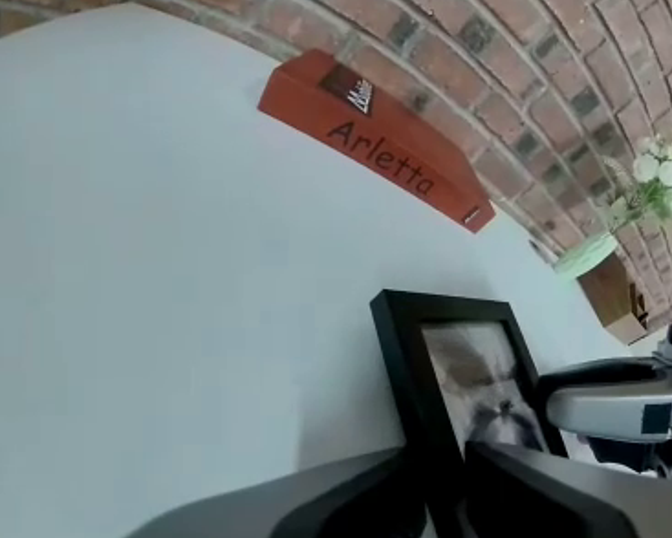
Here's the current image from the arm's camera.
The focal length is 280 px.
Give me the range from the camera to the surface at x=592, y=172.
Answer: 35.1 cm
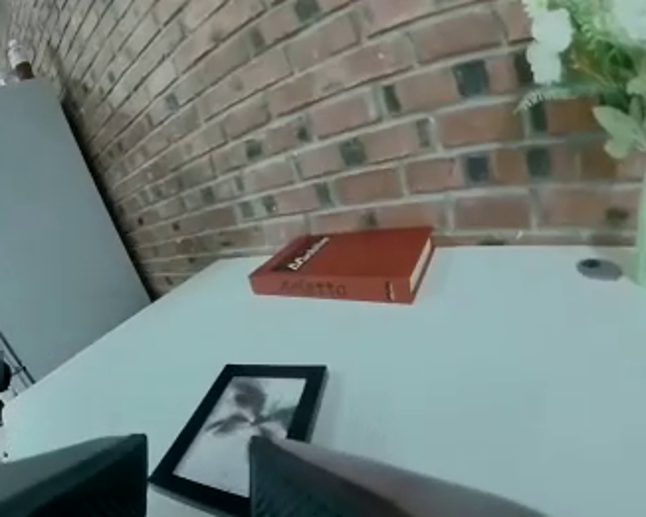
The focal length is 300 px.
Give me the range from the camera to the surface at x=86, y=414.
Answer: 26.4 cm
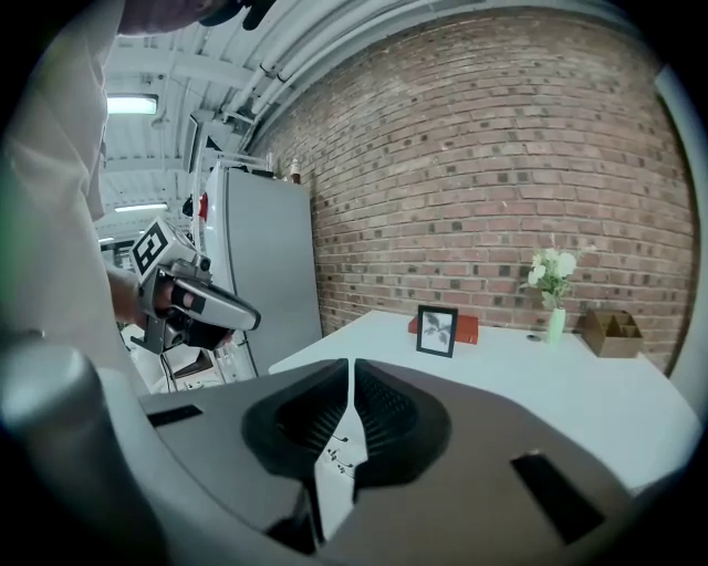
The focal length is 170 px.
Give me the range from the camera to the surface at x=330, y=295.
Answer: 109.9 cm
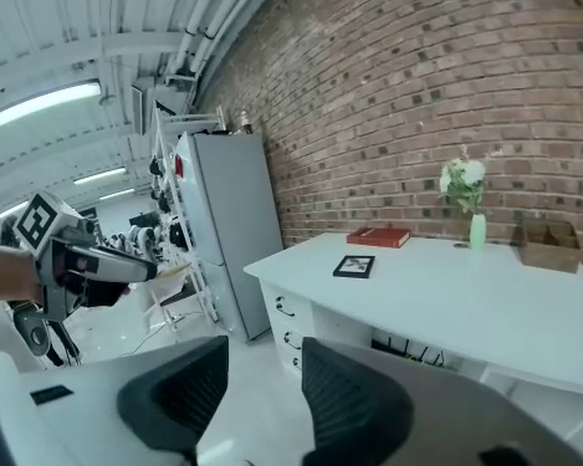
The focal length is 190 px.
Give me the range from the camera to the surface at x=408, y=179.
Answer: 76.9 cm
